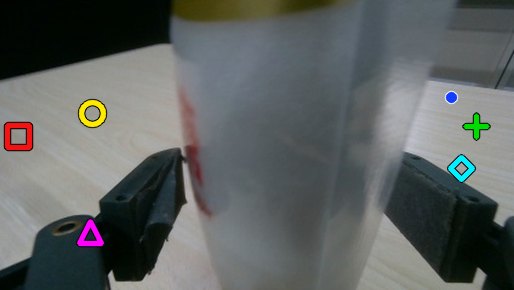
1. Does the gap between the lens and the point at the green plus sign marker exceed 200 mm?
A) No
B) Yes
B
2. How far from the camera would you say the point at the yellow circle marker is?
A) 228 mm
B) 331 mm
B
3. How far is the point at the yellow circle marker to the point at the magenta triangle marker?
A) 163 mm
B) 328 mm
B
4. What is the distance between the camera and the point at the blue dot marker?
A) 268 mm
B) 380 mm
B
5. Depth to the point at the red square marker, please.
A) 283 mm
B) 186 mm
A
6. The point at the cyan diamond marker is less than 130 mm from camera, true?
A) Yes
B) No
B
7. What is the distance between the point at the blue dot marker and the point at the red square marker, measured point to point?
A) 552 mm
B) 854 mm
A
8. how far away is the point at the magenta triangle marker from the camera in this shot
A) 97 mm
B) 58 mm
B
